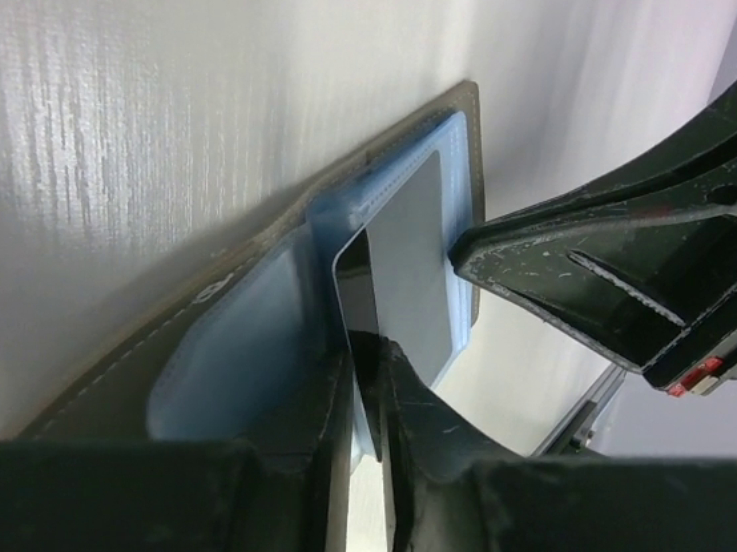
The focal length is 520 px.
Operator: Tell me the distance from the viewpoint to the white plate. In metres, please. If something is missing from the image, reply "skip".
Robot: skip
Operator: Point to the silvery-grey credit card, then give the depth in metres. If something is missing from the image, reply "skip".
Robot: <411, 266>, 0.152 m
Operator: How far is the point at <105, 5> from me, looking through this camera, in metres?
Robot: 0.080 m
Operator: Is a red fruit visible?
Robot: Nope
